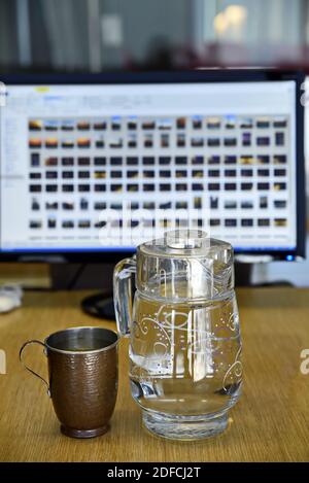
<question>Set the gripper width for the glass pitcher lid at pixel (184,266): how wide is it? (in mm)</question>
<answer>90mm</answer>
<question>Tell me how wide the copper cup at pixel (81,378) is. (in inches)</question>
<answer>4.1in</answer>
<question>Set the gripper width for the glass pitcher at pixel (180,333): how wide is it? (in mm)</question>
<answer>112mm</answer>
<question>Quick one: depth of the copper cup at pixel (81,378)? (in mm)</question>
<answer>1080mm</answer>
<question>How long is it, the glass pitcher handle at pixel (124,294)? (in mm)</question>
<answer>77mm</answer>
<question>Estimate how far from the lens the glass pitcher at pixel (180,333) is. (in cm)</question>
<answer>107.7cm</answer>
